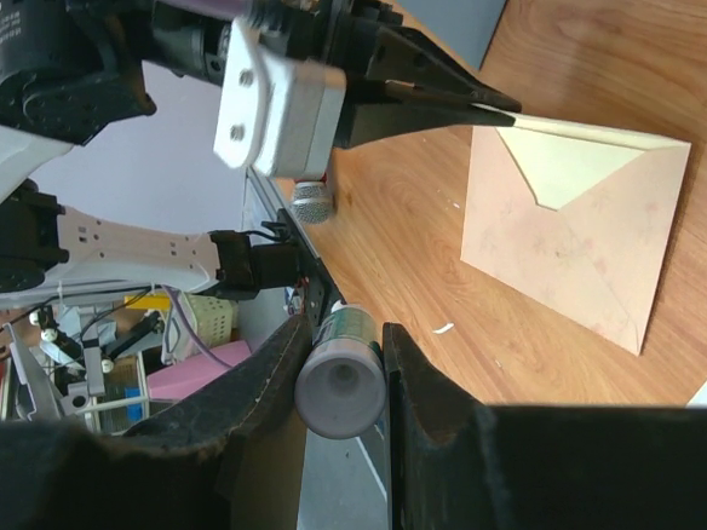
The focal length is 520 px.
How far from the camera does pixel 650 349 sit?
268mm

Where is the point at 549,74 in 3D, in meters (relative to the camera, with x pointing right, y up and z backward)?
(0.119, 0.116, -0.313)

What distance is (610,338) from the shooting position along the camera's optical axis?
0.289m

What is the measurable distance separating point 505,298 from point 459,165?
109 millimetres

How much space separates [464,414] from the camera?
79 millimetres

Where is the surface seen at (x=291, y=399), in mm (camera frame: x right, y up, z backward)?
(-13, -29, -112)

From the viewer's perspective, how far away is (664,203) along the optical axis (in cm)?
25.4

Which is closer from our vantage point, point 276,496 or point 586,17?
point 276,496

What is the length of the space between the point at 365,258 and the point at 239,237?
0.200 m

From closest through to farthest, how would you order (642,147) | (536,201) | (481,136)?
(642,147) < (536,201) < (481,136)

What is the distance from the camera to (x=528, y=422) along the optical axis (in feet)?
0.108

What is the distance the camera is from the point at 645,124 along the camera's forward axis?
25.9 cm

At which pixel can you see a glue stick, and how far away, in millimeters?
[340,391], 111 millimeters

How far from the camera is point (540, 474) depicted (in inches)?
1.21

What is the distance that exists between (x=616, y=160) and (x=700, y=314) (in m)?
0.090

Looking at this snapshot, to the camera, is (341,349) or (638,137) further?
(638,137)

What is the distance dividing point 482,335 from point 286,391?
1.026ft

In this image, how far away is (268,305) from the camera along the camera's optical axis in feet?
3.049
